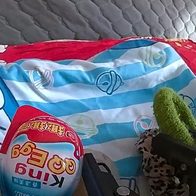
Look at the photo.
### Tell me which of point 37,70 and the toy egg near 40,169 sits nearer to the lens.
The toy egg near 40,169 is nearer the lens.

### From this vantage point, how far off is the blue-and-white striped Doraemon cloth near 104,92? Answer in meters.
The camera is 0.227 meters from the blue-and-white striped Doraemon cloth near 104,92.

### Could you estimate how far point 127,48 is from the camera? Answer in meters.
Around 0.239 meters.

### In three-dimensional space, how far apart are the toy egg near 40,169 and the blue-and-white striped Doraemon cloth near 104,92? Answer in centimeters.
~15.9 centimeters

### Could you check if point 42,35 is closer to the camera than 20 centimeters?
No

